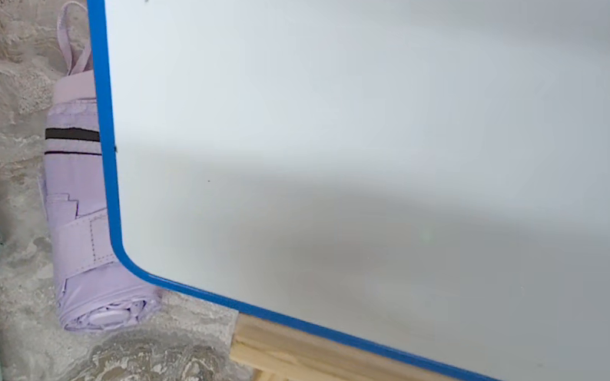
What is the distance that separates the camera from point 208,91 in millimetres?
169

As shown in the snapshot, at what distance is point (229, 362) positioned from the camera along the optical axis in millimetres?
295

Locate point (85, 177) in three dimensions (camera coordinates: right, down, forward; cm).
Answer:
(-13.1, -0.8, 28.6)

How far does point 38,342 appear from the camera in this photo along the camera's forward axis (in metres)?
0.282

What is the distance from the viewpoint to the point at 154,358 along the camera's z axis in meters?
0.289

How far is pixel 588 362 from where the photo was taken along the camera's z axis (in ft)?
0.710

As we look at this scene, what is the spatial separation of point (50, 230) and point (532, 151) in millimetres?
270

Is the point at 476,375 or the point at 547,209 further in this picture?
the point at 476,375

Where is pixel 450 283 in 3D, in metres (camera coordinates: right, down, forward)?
(0.048, 0.032, 0.205)

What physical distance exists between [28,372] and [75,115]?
153mm

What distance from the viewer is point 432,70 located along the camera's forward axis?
0.156 metres

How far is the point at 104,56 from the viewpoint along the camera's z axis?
15.9 centimetres

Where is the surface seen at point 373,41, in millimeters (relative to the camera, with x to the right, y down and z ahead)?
(16, -38, 152)

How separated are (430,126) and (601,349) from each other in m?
0.104

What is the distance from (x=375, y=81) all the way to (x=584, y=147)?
0.056m

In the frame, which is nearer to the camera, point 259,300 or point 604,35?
point 604,35

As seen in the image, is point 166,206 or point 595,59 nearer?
point 595,59

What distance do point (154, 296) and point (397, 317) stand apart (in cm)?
12.4

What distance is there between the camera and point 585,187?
172mm

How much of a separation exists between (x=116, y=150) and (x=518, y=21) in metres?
0.127

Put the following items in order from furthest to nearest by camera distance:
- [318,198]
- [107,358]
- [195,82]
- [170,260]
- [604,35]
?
[107,358], [170,260], [318,198], [195,82], [604,35]

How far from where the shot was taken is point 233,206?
201 mm

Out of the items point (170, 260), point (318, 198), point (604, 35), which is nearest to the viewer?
point (604, 35)
